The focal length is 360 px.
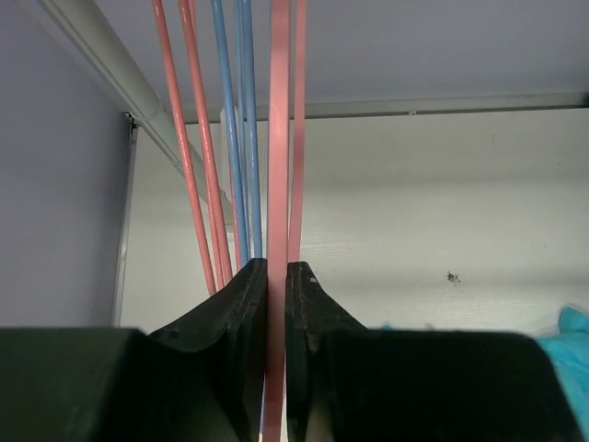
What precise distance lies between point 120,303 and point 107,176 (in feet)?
0.660

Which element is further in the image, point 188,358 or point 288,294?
point 288,294

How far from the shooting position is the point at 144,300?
534 millimetres

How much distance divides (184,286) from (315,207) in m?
0.229

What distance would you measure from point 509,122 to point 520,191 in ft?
0.369

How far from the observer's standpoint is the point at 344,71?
20.34 inches

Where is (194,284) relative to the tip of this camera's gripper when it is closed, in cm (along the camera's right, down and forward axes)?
(-13.8, 6.9, 38.5)

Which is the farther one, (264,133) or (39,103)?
(264,133)

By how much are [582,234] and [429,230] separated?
8.42 inches

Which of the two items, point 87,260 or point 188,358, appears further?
point 87,260

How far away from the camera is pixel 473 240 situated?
0.518 meters

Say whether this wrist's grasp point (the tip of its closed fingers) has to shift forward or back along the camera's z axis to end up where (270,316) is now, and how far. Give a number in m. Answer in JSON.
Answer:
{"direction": "back", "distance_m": 0.035}

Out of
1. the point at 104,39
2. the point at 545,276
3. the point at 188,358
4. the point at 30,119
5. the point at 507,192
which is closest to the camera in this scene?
the point at 188,358

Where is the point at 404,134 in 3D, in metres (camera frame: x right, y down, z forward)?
(0.179, -0.144, 0.566)

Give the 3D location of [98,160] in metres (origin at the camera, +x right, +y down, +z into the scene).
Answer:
(-0.296, -0.101, 0.550)

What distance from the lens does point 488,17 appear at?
16.81 inches

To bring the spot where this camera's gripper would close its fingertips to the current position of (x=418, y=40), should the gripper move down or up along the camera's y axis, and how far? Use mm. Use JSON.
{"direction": "up", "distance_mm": 257}

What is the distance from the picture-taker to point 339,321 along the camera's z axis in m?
0.083

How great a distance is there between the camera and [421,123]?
22.36 inches

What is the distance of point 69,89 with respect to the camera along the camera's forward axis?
48.9 cm

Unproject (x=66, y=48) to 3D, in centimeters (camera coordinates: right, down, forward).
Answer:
(-30.1, -23.9, 47.7)

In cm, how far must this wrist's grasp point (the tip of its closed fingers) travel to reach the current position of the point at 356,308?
38.6

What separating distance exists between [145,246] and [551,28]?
626 millimetres

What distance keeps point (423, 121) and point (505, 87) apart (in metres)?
0.135

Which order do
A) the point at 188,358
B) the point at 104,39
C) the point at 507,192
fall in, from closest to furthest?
the point at 188,358 < the point at 104,39 < the point at 507,192

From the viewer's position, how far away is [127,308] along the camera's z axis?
53.4 centimetres

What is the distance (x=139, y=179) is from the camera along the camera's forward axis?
58.3 cm
